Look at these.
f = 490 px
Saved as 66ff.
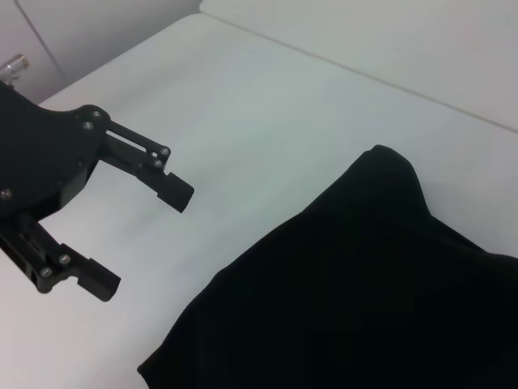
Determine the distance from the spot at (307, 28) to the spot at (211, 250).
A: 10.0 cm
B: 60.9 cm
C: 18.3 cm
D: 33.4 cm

D

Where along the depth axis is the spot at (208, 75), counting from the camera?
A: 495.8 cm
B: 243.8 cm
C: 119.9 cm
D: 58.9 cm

D

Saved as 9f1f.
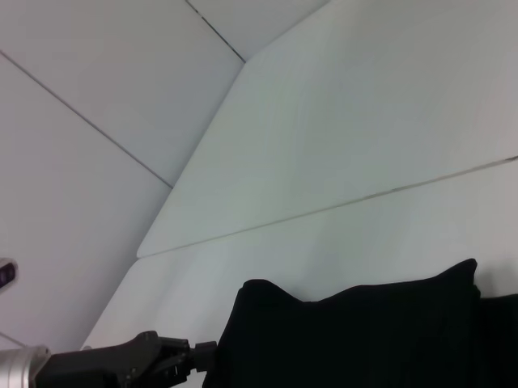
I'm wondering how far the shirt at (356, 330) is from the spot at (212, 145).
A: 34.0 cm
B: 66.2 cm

B

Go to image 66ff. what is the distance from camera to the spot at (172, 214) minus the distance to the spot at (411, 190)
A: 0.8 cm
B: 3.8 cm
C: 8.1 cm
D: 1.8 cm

C

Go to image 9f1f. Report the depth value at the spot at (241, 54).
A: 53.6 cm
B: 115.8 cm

B

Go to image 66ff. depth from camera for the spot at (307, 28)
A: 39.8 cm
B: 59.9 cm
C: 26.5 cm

B

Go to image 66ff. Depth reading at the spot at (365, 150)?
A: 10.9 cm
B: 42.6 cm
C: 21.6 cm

B

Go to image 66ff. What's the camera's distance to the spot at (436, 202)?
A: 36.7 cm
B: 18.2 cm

A

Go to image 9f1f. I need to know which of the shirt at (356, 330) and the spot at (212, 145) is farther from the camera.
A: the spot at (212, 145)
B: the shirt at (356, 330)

A

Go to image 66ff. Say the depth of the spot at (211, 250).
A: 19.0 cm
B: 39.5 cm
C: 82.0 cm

B

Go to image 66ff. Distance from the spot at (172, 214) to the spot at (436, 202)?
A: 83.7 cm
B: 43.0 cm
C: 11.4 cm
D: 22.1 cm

D

